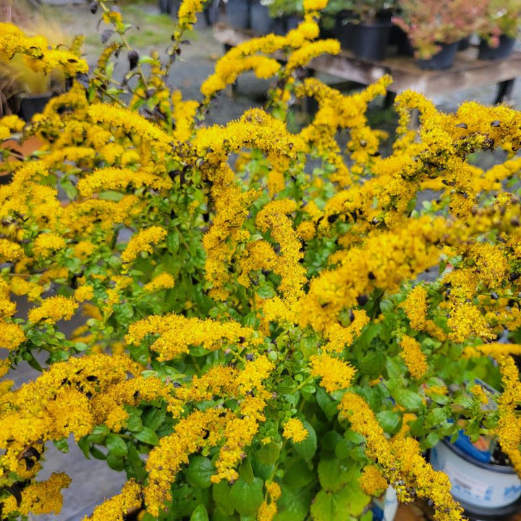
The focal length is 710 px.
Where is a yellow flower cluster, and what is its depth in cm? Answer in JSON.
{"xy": [189, 335], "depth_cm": 56.6}
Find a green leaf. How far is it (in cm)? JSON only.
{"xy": [307, 443], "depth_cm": 64.4}
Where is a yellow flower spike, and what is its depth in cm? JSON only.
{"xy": [53, 310], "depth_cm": 63.1}
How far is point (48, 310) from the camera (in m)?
0.628
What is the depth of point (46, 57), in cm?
66.1
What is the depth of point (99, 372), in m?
0.582
